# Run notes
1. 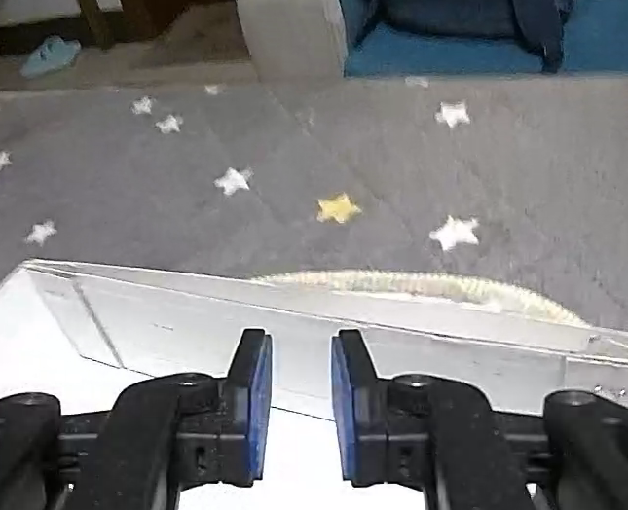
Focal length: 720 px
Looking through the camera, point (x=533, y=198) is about 36.9 cm away.
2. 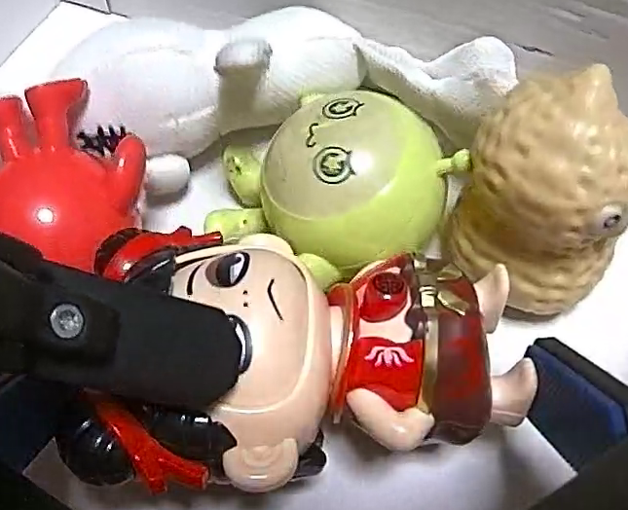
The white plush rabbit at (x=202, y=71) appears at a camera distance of 20.2 cm.
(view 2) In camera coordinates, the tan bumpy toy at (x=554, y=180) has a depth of 14.6 cm.
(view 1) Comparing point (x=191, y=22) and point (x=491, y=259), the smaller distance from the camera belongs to point (x=491, y=259).
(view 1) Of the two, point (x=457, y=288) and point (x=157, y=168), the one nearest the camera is point (x=457, y=288).
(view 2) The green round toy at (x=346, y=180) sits 17.1 cm from the camera.
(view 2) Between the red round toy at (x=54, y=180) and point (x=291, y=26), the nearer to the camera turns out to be the red round toy at (x=54, y=180).
